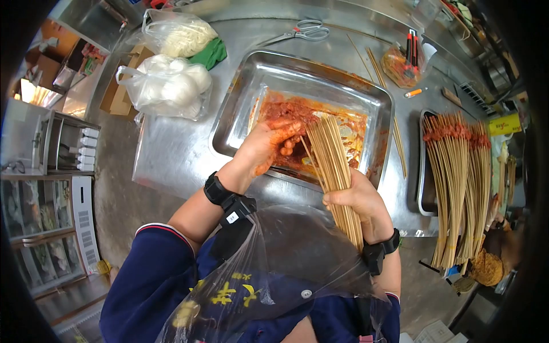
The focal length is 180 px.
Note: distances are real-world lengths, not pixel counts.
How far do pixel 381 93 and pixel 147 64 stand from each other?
60.1 centimetres

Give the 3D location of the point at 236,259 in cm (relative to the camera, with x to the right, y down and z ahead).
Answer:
(-3.4, 9.8, 17.2)

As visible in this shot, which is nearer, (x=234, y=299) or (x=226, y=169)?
(x=234, y=299)

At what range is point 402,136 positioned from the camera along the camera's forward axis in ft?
1.205

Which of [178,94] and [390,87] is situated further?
[390,87]

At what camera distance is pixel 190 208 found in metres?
0.272

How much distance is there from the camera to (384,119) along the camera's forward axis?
1.145 feet

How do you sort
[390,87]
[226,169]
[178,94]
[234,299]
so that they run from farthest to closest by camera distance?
[390,87] → [178,94] → [226,169] → [234,299]

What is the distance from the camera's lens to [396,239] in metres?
0.230

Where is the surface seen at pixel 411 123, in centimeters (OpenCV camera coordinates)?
(40.5, -13.0, 36.7)

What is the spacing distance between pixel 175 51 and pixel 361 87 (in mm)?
524

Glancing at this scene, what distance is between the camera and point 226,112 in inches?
14.97

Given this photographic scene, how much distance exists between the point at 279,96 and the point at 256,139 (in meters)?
0.193

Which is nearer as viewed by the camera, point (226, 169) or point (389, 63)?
point (226, 169)

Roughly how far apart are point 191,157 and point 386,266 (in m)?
0.493

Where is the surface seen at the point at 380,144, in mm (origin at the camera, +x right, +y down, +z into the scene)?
(260, -58, 348)

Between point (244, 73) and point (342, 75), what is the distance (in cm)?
24.0

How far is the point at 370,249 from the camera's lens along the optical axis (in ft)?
0.739

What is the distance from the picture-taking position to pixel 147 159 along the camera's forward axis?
0.433m

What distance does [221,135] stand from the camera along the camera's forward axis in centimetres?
38.0

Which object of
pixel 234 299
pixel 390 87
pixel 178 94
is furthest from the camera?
pixel 390 87

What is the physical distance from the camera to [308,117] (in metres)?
0.364

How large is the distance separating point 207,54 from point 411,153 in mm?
637
